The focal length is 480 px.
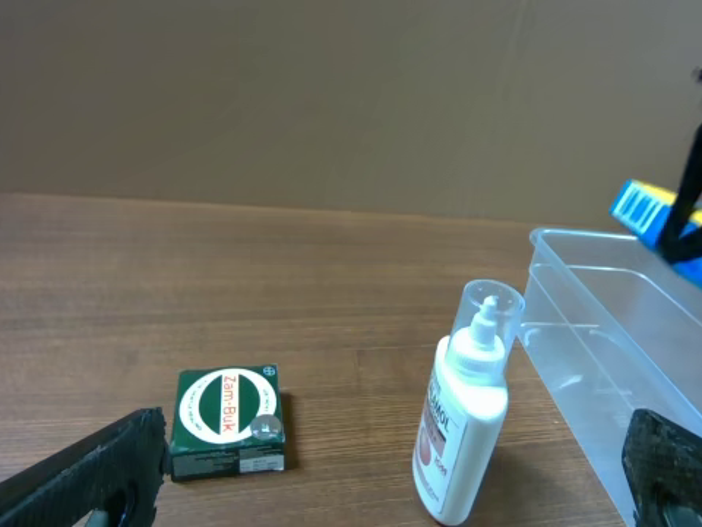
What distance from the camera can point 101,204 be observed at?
0.572m

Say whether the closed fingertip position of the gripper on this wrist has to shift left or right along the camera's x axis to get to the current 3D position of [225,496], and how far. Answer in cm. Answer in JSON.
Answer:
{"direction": "left", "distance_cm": 7.8}

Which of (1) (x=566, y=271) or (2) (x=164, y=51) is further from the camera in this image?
(2) (x=164, y=51)

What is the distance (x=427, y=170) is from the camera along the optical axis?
0.595 meters

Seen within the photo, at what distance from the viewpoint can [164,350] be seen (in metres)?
0.370

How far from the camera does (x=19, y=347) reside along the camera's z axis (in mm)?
360

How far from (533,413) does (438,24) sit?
40.6cm

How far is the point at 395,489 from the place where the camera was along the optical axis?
28.0 cm

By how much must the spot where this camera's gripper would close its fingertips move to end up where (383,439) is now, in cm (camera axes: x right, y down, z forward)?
(1.3, 8.2, 21.6)

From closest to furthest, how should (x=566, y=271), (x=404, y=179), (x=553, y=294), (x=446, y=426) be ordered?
(x=446, y=426) < (x=566, y=271) < (x=553, y=294) < (x=404, y=179)

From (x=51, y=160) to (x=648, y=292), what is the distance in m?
0.632

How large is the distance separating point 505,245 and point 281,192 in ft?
0.942

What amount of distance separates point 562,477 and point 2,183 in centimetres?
63.3

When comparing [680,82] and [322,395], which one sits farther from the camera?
[680,82]

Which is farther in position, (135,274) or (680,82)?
(680,82)

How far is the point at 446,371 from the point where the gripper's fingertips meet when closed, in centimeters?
13.9

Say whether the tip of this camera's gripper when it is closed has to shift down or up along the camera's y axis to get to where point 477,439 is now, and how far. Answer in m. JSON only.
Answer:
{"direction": "down", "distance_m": 0.050}

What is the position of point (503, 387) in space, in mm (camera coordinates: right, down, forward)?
(74, 60, 223)

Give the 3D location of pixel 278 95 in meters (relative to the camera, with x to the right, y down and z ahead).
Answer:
(-0.078, -0.185, 0.536)

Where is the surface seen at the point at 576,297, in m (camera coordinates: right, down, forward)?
(0.161, 0.025, 0.323)

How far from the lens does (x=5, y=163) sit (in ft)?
1.823

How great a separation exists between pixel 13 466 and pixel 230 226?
32.0 centimetres

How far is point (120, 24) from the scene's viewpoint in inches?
19.27

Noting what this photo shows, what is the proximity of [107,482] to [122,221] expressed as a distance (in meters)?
0.509

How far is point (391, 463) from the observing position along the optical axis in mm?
295

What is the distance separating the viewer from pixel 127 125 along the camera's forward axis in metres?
0.542

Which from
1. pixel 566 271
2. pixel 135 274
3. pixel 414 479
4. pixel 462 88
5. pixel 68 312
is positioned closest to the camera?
pixel 414 479
